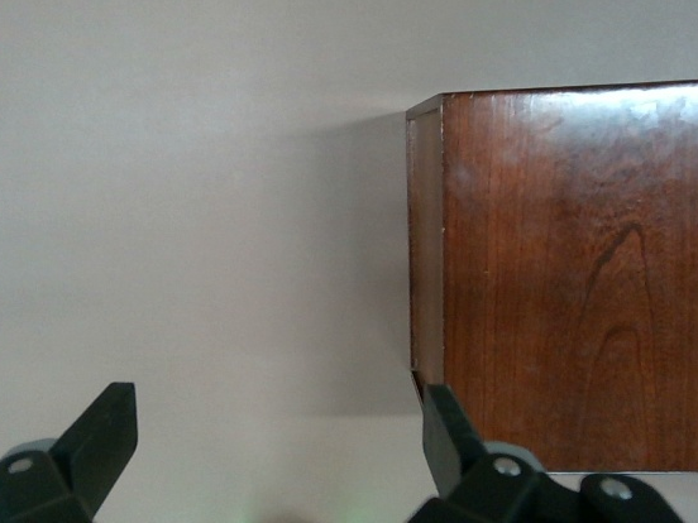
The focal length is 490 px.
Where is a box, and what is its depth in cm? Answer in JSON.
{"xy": [572, 272], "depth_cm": 41.4}
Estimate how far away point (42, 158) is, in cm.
64.4
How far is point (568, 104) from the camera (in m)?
0.394
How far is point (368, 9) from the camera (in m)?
0.590
